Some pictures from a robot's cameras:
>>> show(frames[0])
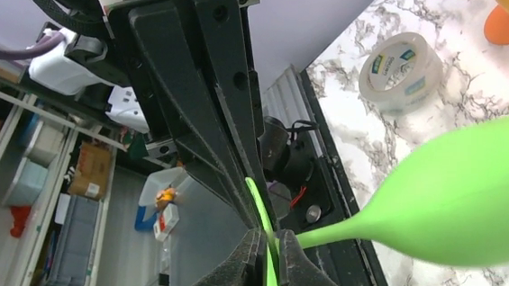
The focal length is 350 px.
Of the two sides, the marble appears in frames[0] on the right.
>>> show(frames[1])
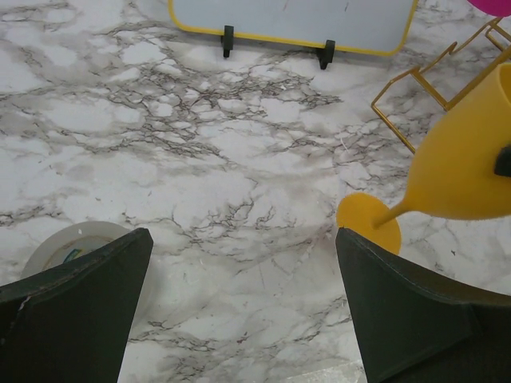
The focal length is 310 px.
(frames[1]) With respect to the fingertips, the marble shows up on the left side of the frame.
